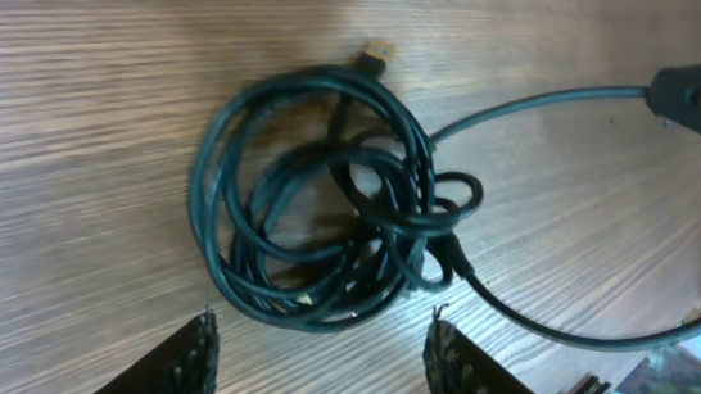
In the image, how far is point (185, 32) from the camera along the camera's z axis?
0.165m

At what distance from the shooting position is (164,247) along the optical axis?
0.176 m

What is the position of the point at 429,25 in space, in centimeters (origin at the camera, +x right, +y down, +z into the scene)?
(4.6, -10.1, 24.4)

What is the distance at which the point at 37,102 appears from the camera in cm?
14.0

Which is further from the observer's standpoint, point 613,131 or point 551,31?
point 613,131

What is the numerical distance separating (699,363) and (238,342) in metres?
2.535

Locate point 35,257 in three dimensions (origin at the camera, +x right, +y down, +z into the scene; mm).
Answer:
(-117, 23, 148)

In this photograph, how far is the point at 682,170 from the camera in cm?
54.9

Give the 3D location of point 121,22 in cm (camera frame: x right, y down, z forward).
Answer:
(-8.7, -6.6, 15.1)

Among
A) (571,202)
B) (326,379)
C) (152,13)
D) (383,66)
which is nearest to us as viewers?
(152,13)

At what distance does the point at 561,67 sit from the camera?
0.337 meters

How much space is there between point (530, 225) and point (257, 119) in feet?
0.853

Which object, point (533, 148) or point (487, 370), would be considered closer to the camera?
point (487, 370)

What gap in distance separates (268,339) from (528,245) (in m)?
0.239

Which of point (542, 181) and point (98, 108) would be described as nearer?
point (98, 108)

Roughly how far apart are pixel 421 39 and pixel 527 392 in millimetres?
217

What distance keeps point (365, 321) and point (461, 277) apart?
94 millimetres

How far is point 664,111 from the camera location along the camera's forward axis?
195 mm

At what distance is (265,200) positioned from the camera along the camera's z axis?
0.639 feet

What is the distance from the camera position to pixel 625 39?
393 mm

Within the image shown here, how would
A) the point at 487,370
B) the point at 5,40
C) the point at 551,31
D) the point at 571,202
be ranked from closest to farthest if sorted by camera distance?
the point at 487,370
the point at 5,40
the point at 551,31
the point at 571,202

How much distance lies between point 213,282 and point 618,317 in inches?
20.05

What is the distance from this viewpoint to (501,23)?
0.283 metres
